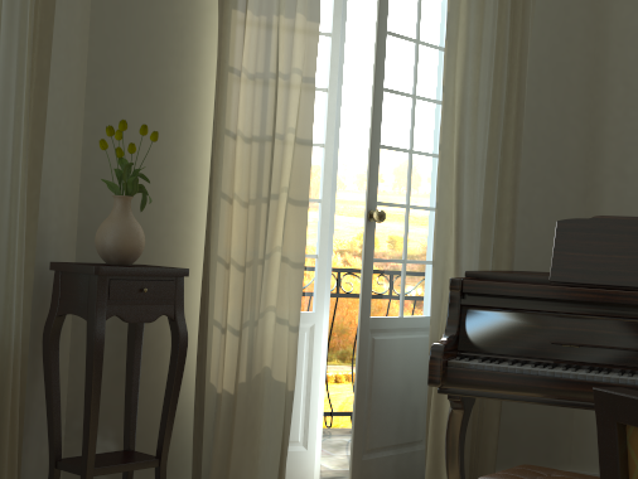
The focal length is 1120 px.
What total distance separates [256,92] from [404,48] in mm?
1041

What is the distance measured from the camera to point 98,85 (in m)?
5.01

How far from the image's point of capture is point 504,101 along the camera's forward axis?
18.9 ft

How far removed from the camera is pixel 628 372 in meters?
4.17

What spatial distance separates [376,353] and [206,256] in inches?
44.5

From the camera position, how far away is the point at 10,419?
14.0 feet

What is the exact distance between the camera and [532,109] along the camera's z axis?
600cm

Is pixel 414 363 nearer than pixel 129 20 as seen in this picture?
No

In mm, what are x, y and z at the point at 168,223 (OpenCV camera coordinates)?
(-698, -73, 5164)

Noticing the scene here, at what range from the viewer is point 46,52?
4366mm

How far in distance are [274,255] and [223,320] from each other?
1.44 ft

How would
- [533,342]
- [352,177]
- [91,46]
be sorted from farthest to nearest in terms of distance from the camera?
[352,177] > [91,46] > [533,342]

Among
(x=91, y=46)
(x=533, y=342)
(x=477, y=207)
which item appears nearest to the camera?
(x=533, y=342)

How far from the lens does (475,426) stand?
226 inches

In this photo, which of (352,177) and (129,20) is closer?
(129,20)

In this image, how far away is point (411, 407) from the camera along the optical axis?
5972mm

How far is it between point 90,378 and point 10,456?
43 cm

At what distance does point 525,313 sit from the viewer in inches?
171

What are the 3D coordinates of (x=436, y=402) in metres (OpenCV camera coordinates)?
(0.58, 0.81, 5.57)

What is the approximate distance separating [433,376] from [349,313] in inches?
362

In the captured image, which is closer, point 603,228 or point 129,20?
point 603,228

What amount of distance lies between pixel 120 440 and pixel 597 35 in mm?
3351

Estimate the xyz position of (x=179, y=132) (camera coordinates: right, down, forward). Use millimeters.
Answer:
(-648, -495, 5178)
